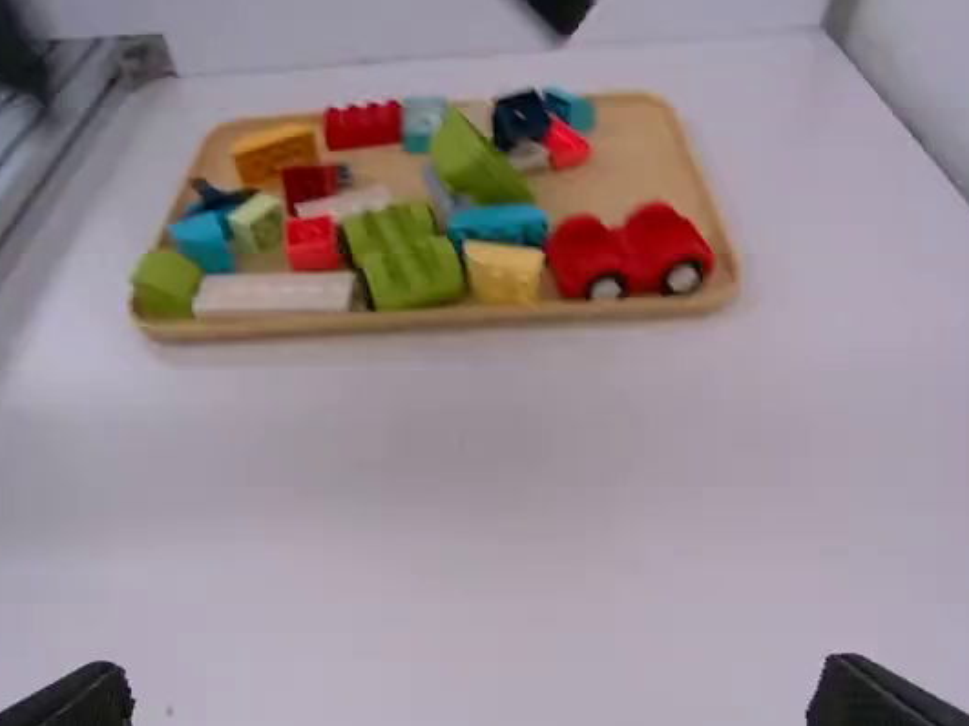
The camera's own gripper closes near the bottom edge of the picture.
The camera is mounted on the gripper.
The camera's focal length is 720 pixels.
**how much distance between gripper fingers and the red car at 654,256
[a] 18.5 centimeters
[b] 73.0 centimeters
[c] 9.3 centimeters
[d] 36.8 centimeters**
d

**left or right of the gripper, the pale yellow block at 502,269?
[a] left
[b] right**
b

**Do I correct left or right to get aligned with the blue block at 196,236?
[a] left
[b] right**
a

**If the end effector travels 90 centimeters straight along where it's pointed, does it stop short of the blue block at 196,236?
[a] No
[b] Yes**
a

